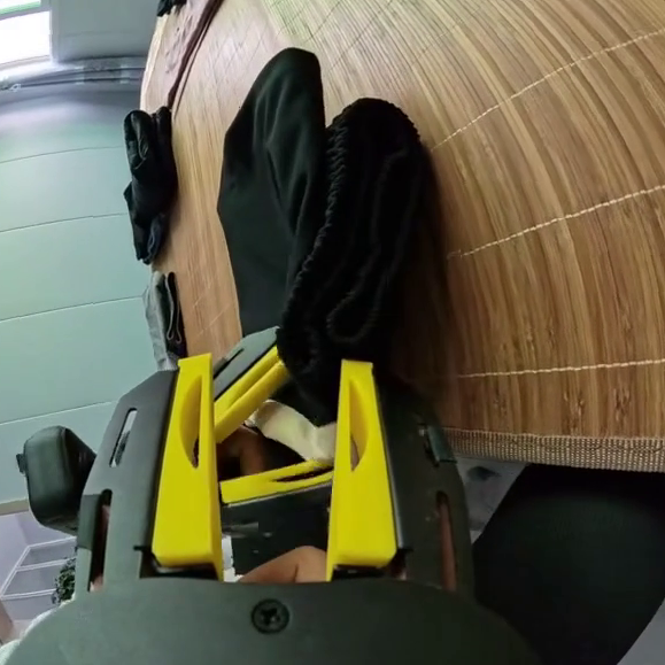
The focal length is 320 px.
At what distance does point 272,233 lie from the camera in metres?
0.32

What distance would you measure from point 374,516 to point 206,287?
0.62 m

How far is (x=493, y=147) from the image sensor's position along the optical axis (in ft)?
0.51

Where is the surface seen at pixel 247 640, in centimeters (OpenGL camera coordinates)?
(-1.1, -4.8, -3.4)

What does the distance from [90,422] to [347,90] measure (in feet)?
6.01

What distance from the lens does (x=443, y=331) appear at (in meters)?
0.20

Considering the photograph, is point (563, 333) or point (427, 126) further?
point (427, 126)

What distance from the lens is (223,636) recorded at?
0.03 metres

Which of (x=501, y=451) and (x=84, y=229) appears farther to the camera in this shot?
(x=84, y=229)

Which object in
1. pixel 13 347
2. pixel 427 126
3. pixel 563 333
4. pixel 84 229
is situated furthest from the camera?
pixel 84 229

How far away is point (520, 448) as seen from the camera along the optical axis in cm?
15.6

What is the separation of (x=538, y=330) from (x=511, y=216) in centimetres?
5.9

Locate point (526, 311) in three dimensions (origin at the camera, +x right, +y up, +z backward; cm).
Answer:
(10.1, 1.3, -15.4)

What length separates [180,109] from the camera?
654 mm

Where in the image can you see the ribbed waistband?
(350,252)

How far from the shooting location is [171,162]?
72.9 cm

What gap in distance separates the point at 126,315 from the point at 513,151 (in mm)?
1917

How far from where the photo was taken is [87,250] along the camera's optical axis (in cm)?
149.6
